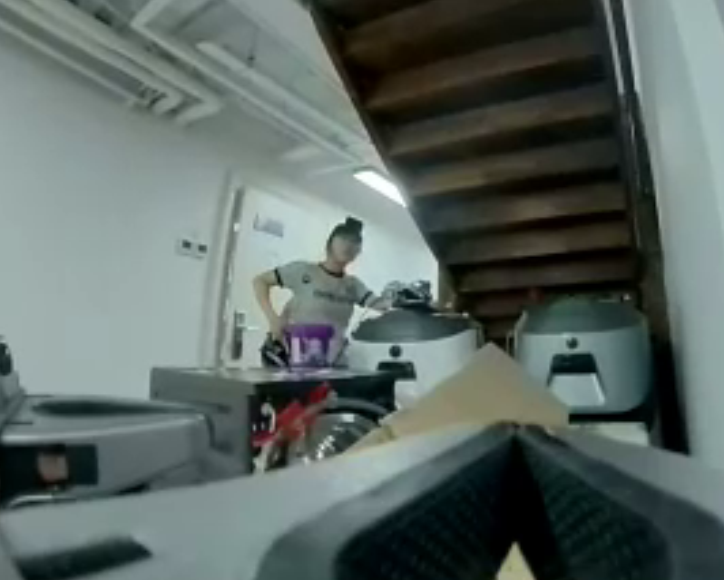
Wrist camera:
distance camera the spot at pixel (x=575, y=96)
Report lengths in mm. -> Approx. 1480 millimetres
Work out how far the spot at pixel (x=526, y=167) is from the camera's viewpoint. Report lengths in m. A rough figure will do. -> Approx. 1.83 metres
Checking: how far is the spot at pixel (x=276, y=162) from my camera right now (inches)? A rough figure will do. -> Approx. 125 inches
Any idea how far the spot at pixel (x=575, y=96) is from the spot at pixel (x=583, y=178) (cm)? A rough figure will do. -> Approx. 45 centimetres
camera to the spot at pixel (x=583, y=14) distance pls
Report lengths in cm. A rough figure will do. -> Approx. 123 centimetres
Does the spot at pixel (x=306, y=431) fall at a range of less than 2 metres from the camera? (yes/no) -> Yes
